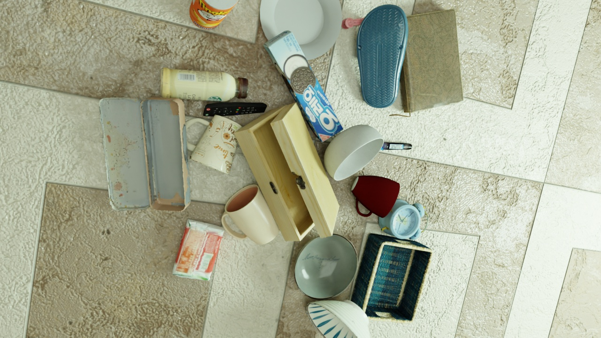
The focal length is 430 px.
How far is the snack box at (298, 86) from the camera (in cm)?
86.6
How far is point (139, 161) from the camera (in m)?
0.770
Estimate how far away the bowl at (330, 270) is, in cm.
95.8
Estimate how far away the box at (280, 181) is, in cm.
85.4
